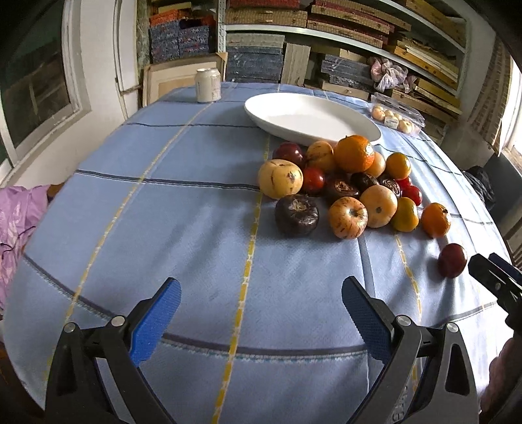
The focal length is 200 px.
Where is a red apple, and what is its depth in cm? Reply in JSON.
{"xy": [289, 150], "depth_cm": 21.5}
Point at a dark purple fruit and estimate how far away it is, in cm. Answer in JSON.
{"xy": [296, 211], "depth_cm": 17.3}
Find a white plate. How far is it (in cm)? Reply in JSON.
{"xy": [305, 119], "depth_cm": 36.1}
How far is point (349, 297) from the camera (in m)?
0.098
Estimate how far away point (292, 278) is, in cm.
15.4
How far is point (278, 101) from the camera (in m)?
0.378
